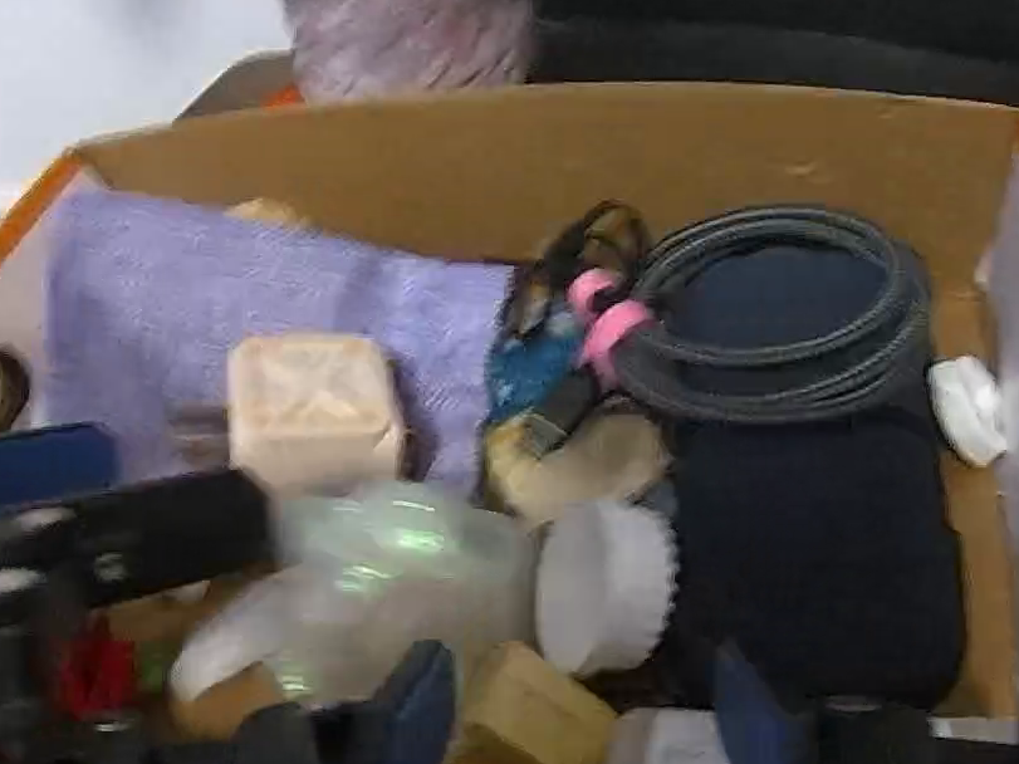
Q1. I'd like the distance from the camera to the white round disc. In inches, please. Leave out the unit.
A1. 7.6

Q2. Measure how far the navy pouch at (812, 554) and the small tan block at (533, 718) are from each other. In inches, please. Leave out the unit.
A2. 2.7

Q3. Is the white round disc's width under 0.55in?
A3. no

